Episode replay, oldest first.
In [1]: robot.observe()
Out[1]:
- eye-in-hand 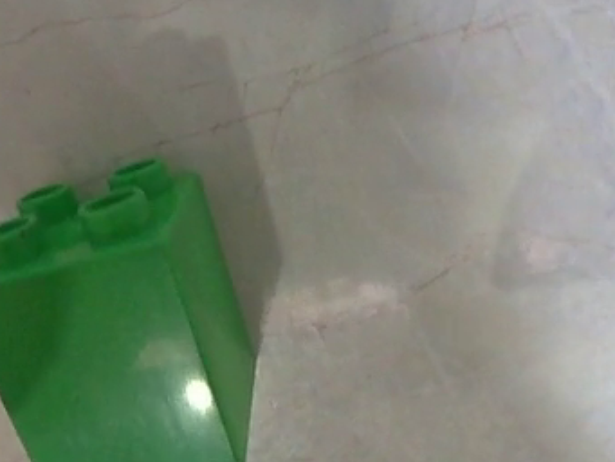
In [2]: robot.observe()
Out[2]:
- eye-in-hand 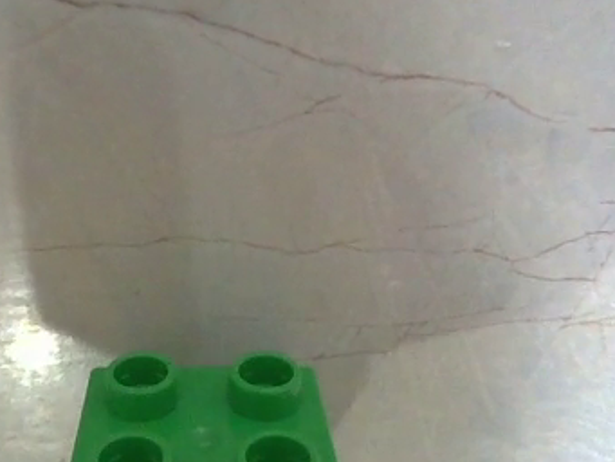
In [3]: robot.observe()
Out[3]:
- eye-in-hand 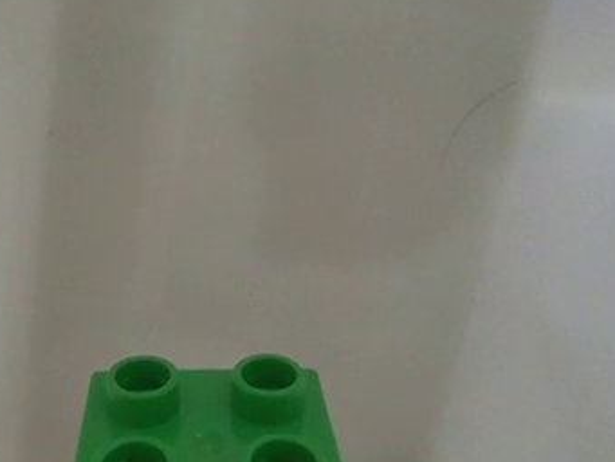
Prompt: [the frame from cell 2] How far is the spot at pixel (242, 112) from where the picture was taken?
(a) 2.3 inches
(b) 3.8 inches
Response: b

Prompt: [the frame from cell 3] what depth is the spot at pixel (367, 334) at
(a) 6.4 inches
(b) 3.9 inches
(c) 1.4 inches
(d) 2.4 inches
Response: a

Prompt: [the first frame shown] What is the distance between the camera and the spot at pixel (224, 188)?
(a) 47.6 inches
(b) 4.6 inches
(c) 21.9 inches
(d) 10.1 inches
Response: b

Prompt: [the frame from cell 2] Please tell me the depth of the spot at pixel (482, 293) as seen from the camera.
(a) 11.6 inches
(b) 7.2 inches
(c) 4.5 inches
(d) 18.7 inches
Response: c

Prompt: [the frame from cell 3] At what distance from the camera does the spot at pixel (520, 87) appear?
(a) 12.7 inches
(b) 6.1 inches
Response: b

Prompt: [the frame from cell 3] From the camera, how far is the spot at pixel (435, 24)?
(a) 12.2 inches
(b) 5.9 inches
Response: b

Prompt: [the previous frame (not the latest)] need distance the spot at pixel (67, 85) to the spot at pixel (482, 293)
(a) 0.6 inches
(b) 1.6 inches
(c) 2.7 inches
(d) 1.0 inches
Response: c

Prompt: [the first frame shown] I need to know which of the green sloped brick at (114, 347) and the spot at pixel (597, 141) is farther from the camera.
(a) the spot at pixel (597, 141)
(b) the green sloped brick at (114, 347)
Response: a

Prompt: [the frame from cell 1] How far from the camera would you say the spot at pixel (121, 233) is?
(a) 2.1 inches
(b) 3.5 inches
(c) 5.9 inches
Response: b

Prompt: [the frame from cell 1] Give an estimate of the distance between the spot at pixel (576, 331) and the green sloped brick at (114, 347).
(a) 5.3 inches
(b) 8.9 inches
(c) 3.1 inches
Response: c

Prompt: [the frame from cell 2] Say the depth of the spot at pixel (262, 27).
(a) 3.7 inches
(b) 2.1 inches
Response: a

